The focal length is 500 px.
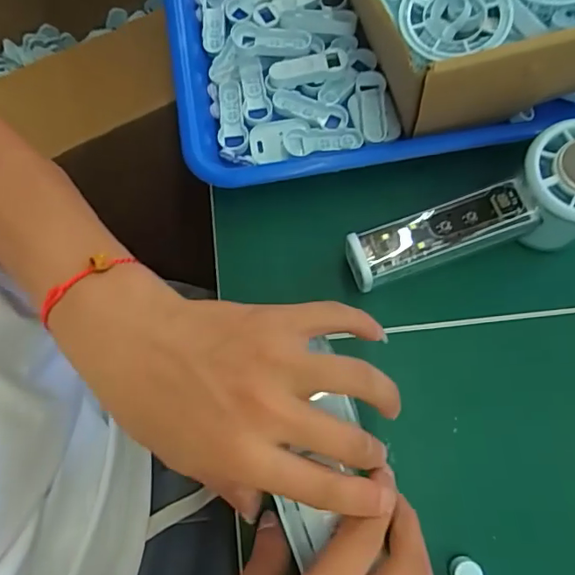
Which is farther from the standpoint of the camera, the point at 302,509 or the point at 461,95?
the point at 461,95

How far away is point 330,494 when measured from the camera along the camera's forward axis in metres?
0.21

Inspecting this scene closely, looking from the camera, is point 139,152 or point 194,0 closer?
point 194,0

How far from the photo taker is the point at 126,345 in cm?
20.8

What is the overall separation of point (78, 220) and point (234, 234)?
0.10 metres

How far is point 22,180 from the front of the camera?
258 mm

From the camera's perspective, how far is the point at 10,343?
0.893 feet

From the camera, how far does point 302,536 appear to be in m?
0.24

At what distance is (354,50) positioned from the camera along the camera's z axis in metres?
0.33

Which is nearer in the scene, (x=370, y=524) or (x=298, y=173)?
(x=370, y=524)

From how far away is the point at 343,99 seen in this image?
1.064 ft

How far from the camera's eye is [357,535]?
219mm

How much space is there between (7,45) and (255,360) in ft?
2.46

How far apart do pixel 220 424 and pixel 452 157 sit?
203 mm

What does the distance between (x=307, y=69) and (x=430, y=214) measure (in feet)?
0.42

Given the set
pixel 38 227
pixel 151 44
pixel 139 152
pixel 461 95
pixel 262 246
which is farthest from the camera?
pixel 151 44

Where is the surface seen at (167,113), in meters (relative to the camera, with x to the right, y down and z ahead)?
(-0.122, -0.179, 0.510)

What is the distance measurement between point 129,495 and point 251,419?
16.6 cm

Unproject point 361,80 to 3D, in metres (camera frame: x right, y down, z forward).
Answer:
(0.048, -0.135, 0.324)

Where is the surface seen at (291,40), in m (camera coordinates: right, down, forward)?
(0.003, -0.160, 0.322)

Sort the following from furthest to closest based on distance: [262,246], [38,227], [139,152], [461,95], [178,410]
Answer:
[139,152] > [262,246] > [461,95] > [38,227] > [178,410]

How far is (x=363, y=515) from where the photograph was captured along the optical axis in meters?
0.22

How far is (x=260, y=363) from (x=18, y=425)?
13.2 cm
